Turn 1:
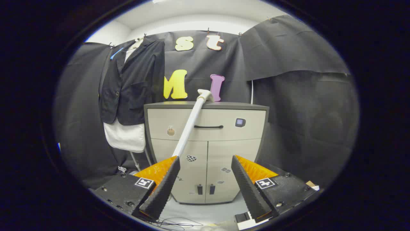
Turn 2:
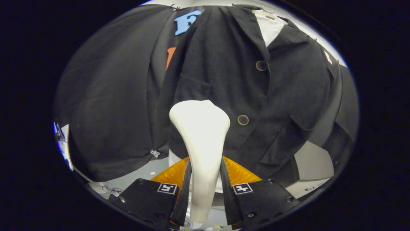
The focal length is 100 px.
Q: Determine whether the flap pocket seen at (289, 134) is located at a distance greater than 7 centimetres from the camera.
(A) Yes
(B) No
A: (A)
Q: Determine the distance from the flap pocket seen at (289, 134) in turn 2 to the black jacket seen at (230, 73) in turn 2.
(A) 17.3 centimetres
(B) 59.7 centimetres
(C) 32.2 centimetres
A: (A)
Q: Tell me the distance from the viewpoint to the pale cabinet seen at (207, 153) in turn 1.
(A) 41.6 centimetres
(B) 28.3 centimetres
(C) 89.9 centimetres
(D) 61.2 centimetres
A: (A)
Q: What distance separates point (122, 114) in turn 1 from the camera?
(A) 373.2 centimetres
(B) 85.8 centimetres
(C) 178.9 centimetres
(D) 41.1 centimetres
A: (D)
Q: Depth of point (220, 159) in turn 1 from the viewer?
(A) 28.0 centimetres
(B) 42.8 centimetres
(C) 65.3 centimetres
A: (B)
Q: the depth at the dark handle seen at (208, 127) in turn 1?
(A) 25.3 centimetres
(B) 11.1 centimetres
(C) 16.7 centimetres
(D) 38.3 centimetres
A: (D)
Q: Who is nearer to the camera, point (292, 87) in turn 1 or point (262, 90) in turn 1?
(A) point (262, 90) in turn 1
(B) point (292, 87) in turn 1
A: (B)
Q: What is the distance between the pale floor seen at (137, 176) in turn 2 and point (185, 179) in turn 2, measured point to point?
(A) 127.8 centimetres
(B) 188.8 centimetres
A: (A)
